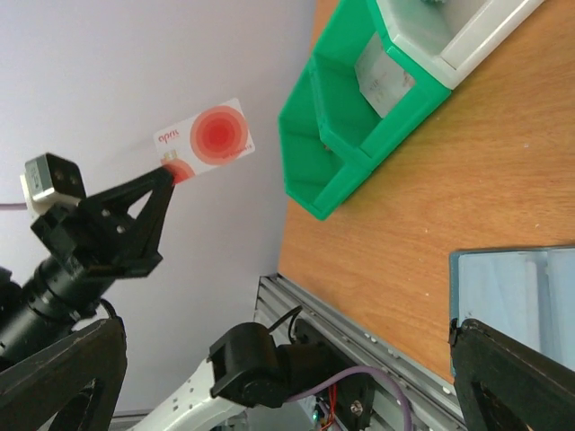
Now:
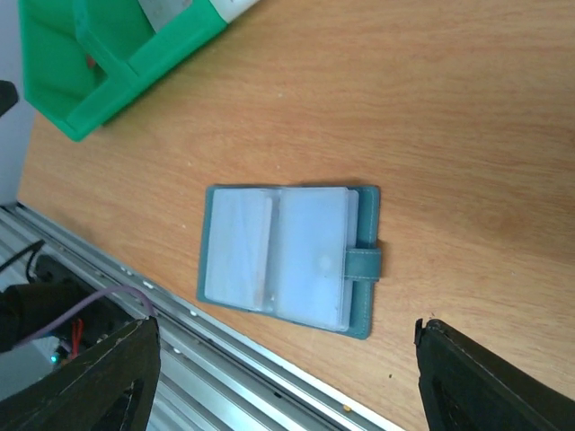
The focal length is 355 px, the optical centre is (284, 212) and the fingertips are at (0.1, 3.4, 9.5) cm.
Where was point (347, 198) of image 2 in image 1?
out of view
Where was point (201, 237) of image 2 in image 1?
[449, 306]
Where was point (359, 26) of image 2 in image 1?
out of view
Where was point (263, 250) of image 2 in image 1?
[532, 323]
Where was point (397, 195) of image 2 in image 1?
out of view
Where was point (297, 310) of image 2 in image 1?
out of view
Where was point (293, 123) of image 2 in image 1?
[550, 173]
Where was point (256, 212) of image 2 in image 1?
[516, 278]
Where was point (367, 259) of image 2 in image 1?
out of view
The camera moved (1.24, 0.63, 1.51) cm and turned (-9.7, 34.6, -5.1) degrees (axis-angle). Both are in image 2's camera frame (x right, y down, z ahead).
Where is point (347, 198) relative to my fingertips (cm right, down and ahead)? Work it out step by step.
Match in image 1: out of view, so can't triangulate
Depth ≈ 23.4 cm
Right of the camera = (x − centre x) × depth / focal length = (347 − 284) × 23.4 / 355 = 4.2 cm
Down from the camera = (y − centre y) × depth / focal length = (198 − 212) × 23.4 / 355 = -0.9 cm
From the fingertips = (right, down, depth) − fingertips = (4.2, -0.9, 23.4) − (0.1, 3.4, 9.5) = (4.1, -4.3, 13.9) cm
Would the fingertips close on that exact spot? no
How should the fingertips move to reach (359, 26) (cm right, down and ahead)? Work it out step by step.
Match in image 1: out of view, so can't triangulate
Depth ≈ 25.9 cm
Right of the camera ≈ 5.5 cm
Down from the camera ≈ -13.8 cm
From the fingertips = (right, down, depth) − fingertips = (5.5, -13.8, 25.9) − (0.1, 3.4, 9.5) = (5.4, -17.2, 16.4) cm
Would the fingertips close on that exact spot? no
